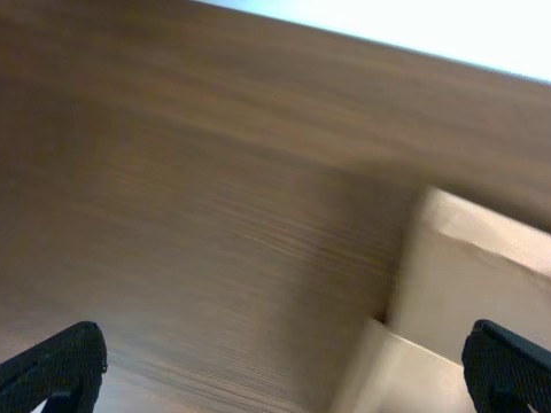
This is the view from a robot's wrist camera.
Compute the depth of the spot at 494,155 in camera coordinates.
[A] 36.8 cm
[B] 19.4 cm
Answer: [A]
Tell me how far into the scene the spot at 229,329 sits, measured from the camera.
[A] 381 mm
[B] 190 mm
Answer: [A]
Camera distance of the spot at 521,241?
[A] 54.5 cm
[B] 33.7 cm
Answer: [B]
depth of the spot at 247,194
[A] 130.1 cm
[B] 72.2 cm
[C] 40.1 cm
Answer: [C]
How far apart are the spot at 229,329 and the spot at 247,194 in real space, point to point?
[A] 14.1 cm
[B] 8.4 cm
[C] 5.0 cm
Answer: [A]
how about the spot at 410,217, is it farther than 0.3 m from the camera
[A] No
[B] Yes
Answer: [B]
